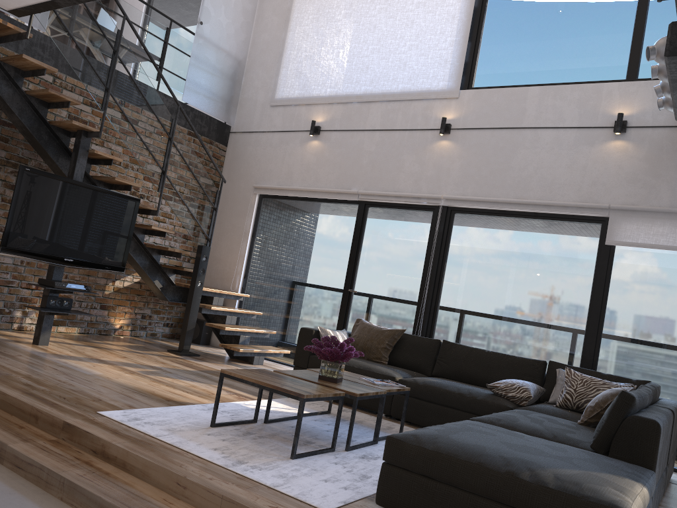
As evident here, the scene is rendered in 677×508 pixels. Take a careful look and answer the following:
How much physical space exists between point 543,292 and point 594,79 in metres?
2.08

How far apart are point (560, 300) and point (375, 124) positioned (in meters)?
2.86

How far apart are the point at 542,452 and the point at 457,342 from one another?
3.29 metres

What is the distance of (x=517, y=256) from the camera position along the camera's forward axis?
5721 mm

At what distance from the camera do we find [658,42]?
322cm

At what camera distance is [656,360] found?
496 centimetres

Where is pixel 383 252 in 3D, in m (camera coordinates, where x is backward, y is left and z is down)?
(-6.55, -0.50, -0.12)

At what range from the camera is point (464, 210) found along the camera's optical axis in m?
6.06

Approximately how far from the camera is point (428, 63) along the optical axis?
648 cm

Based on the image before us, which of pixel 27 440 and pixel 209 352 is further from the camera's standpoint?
pixel 209 352

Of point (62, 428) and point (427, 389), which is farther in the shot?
point (427, 389)

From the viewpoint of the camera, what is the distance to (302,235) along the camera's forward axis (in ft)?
23.5

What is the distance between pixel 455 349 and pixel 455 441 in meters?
2.83

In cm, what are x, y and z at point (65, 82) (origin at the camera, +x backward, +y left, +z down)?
(-604, 281, -186)

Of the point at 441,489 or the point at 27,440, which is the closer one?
the point at 441,489

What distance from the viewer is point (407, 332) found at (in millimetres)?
6238

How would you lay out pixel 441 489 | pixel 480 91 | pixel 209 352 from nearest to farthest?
pixel 441 489, pixel 480 91, pixel 209 352

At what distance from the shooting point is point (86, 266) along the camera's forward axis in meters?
5.44

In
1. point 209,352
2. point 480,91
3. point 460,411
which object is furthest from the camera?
point 209,352

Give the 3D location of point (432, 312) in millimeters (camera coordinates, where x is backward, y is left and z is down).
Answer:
(-6081, -977, 513)

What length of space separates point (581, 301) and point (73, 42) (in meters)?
5.04

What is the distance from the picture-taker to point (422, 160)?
6.35 m

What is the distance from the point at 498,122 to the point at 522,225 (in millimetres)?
1092
